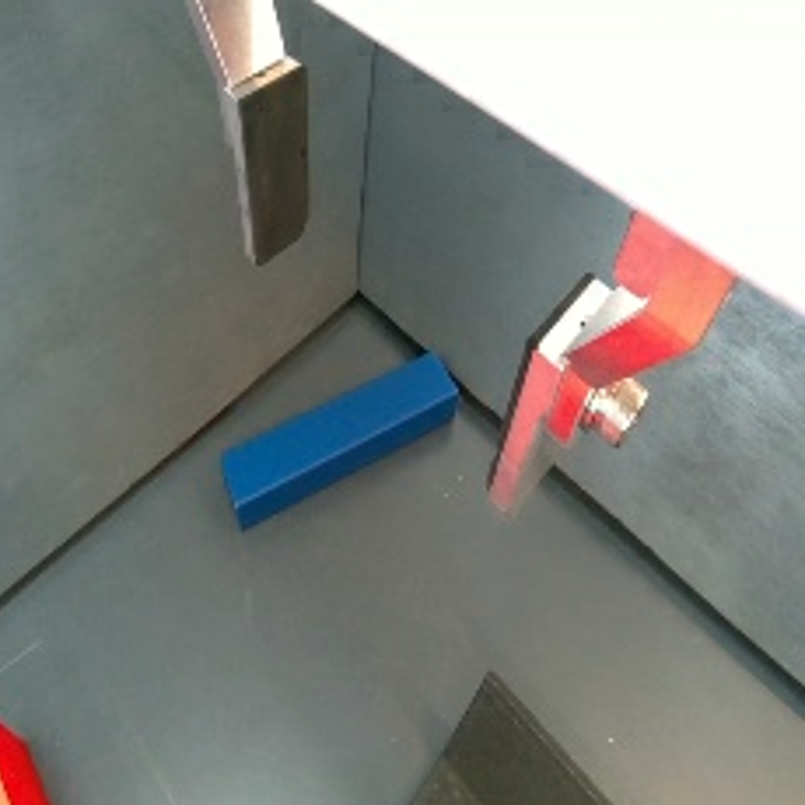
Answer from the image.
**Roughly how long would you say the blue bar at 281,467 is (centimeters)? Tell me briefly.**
Roughly 14.6 cm at its longest.

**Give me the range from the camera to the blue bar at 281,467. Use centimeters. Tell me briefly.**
Estimated at 32.0 cm.

